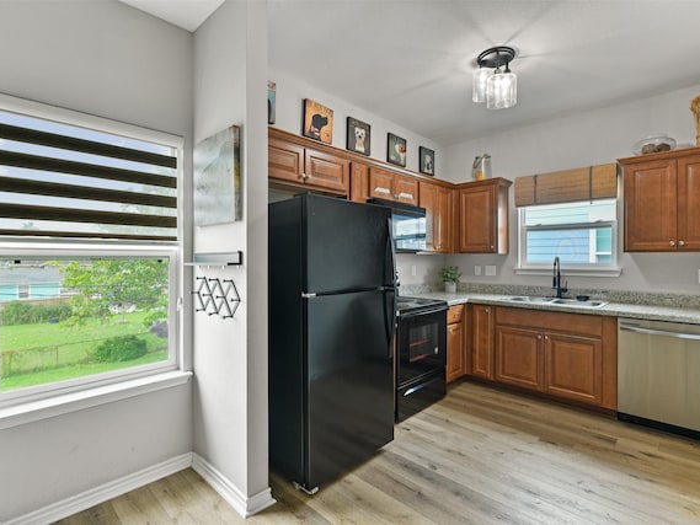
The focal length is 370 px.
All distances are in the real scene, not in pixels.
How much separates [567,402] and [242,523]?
2.80m

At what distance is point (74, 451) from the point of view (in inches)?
74.4

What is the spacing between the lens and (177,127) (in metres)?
2.27

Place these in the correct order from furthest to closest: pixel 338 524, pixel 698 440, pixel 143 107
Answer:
pixel 698 440 → pixel 143 107 → pixel 338 524

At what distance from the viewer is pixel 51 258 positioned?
191 cm

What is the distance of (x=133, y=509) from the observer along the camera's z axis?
1.90 meters

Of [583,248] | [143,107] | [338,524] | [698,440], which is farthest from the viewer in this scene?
[583,248]

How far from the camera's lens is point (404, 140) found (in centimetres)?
402

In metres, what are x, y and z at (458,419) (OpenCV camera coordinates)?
(0.87, 1.26, 2.94)

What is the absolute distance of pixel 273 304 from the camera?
7.28 feet

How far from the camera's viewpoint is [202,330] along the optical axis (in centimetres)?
226

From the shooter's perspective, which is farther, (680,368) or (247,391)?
(680,368)

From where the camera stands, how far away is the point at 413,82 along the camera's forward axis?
3011 mm

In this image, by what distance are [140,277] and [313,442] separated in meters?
1.40

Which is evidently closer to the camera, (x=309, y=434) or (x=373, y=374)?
(x=309, y=434)

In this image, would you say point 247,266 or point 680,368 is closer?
point 247,266

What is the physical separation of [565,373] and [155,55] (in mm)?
3838

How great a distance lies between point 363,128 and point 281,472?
2946 millimetres

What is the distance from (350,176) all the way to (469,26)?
131cm

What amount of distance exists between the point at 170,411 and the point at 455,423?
2052 millimetres

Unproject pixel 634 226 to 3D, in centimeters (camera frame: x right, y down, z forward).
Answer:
(237, -30, 304)

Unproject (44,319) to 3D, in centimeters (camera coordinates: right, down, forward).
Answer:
(-156, 29, 191)

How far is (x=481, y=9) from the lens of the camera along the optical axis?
210cm
